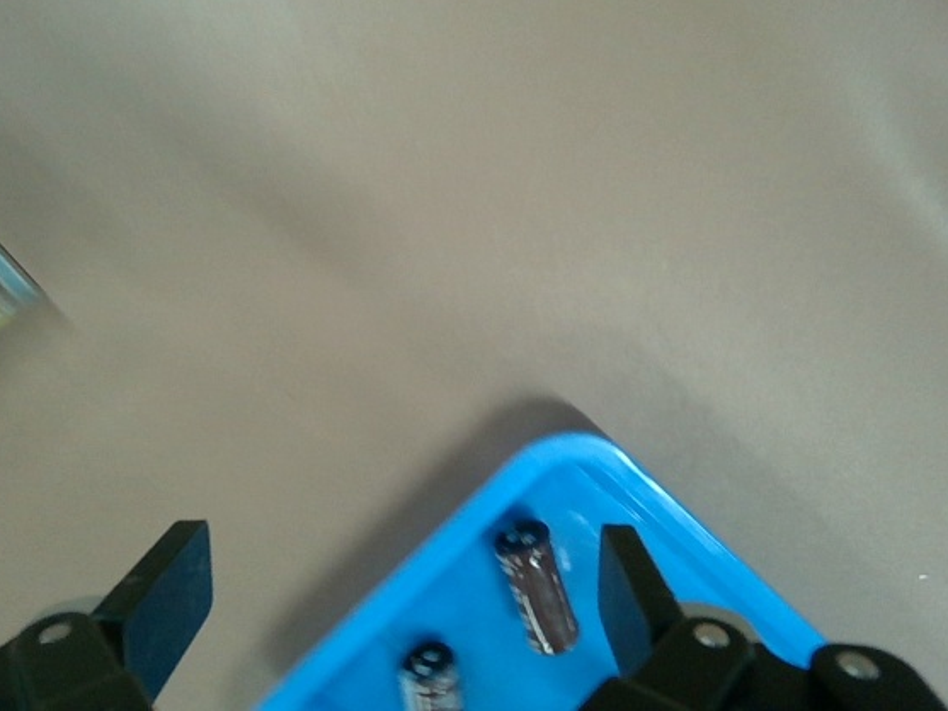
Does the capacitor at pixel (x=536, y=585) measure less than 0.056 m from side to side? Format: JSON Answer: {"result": true}
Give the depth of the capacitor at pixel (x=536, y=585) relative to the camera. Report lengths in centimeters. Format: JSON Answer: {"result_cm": 31.9}
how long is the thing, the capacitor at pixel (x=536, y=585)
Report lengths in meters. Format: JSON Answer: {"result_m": 0.067}
